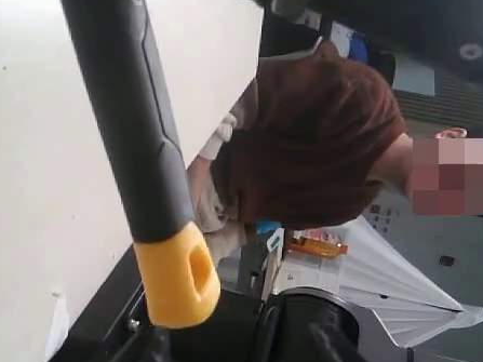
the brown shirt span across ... 273 mm
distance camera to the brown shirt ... 989 mm
